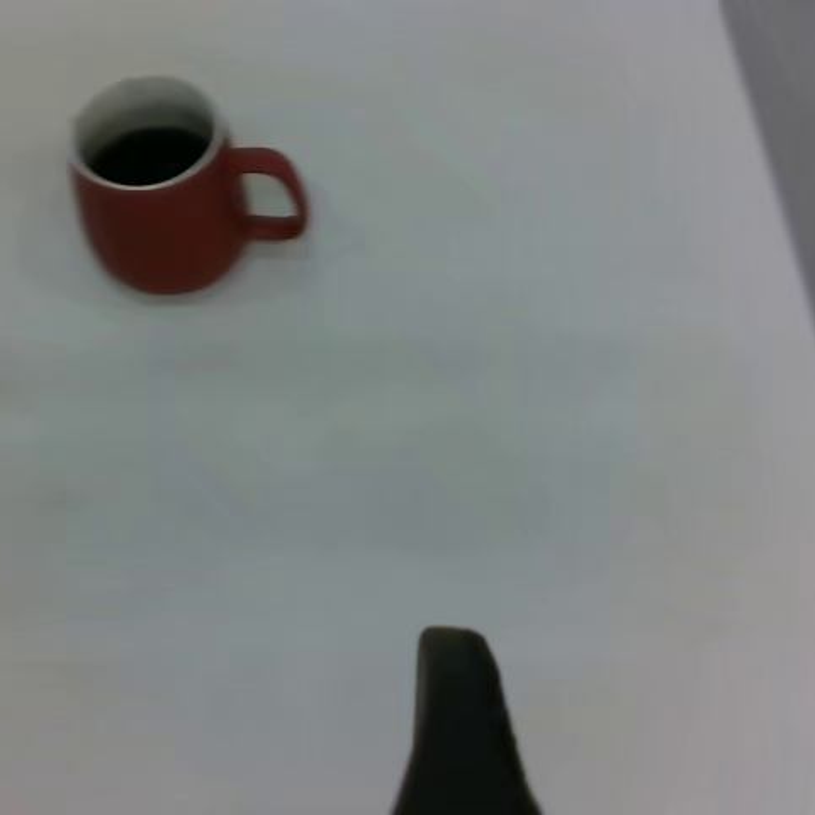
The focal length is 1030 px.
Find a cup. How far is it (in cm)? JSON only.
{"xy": [165, 214], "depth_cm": 47.0}
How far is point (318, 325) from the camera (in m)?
0.50
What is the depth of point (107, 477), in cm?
46.3
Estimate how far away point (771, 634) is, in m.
0.42
